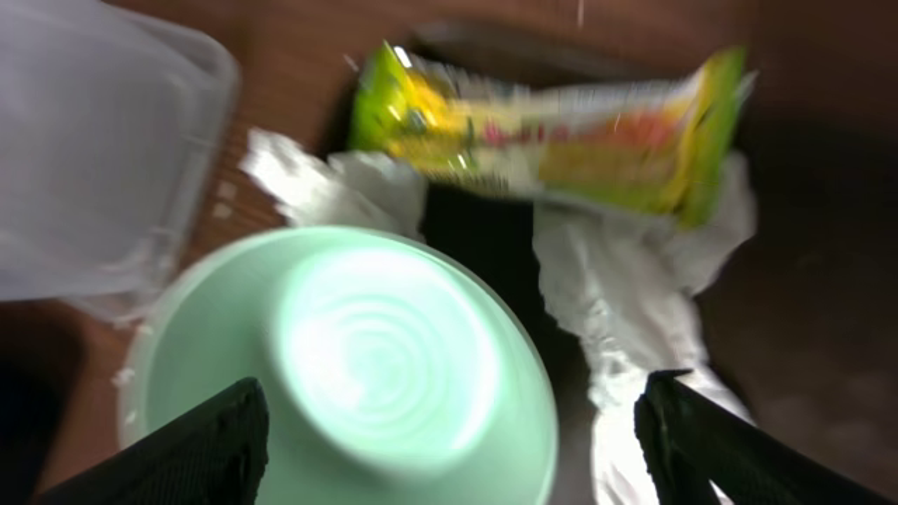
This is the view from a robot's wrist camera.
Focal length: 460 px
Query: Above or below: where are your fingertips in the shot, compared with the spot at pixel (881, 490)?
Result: In the shot, the fingertips are above the spot at pixel (881, 490).
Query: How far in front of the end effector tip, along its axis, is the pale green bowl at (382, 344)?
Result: That'd be 7 cm.
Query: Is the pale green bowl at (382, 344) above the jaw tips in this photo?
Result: Yes.
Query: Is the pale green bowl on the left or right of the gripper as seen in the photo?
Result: The answer is left.
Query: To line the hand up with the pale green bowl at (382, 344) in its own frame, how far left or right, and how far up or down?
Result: You'd move 2 cm left and 3 cm down.
